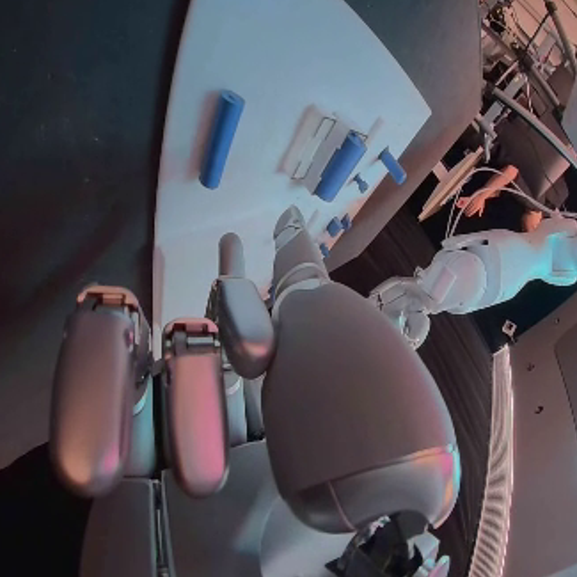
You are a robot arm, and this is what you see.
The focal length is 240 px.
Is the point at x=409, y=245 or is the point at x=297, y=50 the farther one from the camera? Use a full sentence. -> Of the pair the point at x=409, y=245 and the point at x=297, y=50, the one farther out is the point at x=409, y=245.
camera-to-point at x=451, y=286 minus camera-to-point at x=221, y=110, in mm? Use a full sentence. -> The point at x=451, y=286 sits deeper in the scene than the point at x=221, y=110, by 214 mm.
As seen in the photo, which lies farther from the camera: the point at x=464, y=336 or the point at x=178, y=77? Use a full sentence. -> Between the point at x=178, y=77 and the point at x=464, y=336, the one that lies farther from the camera is the point at x=464, y=336.
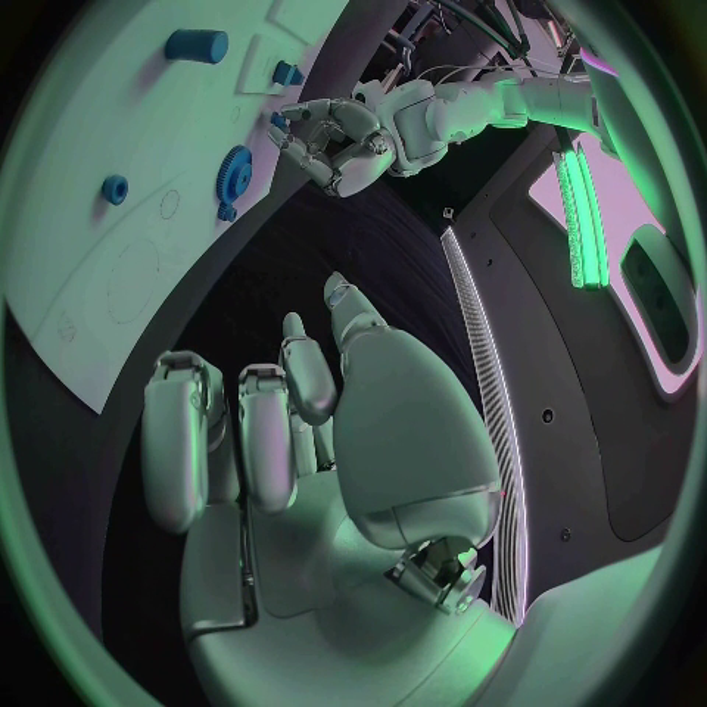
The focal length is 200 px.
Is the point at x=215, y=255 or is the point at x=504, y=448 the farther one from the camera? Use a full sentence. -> Of the pair the point at x=215, y=255 and the point at x=504, y=448, the one farther out is the point at x=504, y=448.
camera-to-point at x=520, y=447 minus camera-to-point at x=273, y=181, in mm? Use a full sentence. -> The point at x=520, y=447 sits deeper in the scene than the point at x=273, y=181, by 710 mm.
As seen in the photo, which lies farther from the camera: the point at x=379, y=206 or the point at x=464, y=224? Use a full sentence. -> Between the point at x=464, y=224 and the point at x=379, y=206, the one that lies farther from the camera is the point at x=464, y=224.
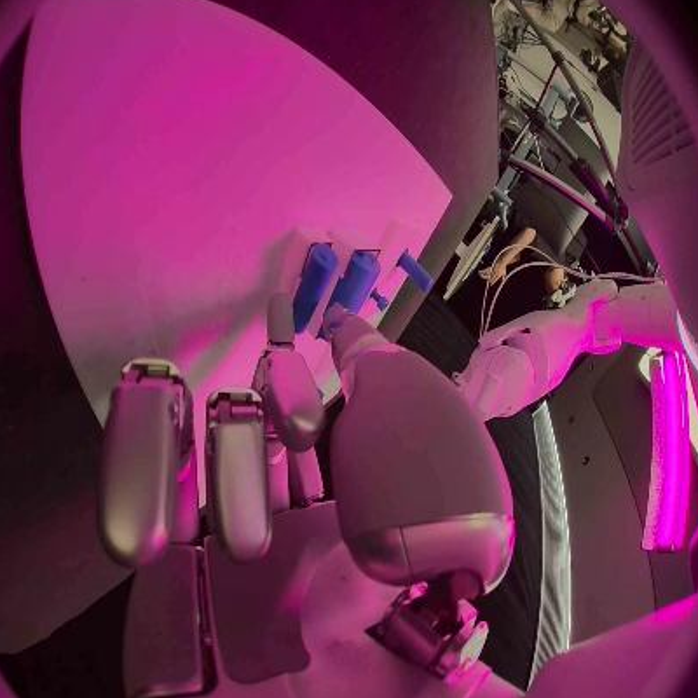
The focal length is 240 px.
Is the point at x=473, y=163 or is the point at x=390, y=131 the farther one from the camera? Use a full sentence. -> Of the pair the point at x=473, y=163 and the point at x=390, y=131, the one farther out is the point at x=473, y=163.
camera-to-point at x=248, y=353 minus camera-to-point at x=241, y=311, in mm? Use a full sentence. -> The point at x=248, y=353 sits deeper in the scene than the point at x=241, y=311, by 29 mm.
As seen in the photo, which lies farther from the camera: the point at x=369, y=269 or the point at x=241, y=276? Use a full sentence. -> Between the point at x=241, y=276 and the point at x=369, y=269, the one that lies farther from the camera is the point at x=369, y=269.
